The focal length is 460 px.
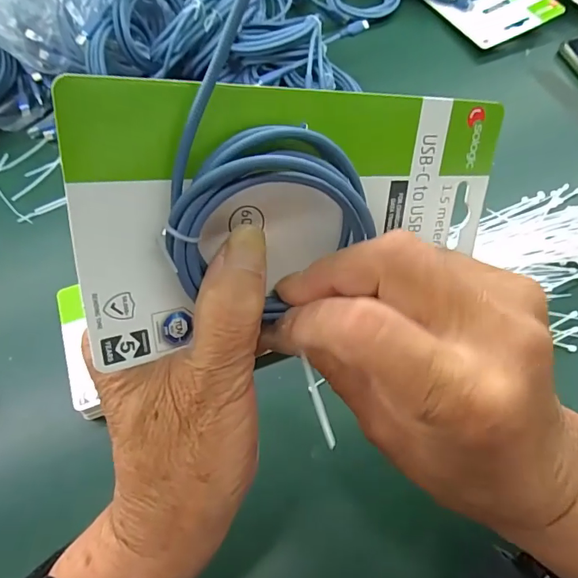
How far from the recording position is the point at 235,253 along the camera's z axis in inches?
6.52

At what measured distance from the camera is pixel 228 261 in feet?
0.544

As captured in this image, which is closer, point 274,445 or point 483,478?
point 483,478

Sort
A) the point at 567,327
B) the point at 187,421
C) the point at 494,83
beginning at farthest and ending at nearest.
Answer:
the point at 494,83, the point at 567,327, the point at 187,421

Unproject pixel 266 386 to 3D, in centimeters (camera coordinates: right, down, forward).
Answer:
(-1.5, 6.5, 30.9)

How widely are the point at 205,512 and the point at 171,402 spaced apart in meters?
0.042

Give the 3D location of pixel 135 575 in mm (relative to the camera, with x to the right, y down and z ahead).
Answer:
(-56, 105, 168)

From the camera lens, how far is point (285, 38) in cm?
39.7

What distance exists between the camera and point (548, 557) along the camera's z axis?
184 millimetres

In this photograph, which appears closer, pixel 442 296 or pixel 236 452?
pixel 442 296

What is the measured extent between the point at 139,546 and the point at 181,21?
1.173 feet

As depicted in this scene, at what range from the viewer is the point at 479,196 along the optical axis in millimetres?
218

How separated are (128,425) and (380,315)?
0.326 feet

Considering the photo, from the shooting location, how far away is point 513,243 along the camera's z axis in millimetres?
366

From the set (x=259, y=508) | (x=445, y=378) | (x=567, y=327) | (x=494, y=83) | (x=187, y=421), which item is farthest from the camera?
(x=494, y=83)

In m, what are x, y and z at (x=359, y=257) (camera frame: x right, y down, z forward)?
(0.025, -0.011, 0.163)

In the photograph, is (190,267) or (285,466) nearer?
(190,267)

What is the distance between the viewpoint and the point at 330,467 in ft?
1.022

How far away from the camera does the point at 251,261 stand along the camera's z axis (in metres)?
0.167

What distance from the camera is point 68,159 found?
0.470 ft

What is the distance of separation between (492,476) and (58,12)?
0.482m

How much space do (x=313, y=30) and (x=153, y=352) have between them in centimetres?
34.0
